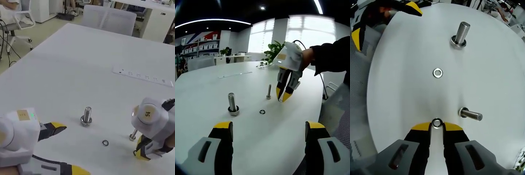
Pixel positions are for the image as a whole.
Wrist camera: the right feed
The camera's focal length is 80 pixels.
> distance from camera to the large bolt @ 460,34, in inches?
Approximately 4.8in.
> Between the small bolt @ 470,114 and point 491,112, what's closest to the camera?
The nearer one is the small bolt @ 470,114.
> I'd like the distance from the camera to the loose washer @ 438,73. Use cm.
Somewhere near 14.6cm.
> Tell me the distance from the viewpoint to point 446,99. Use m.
I'd estimate 0.138m.
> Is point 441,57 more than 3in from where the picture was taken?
Yes
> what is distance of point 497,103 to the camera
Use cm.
Depth: 14.1cm.
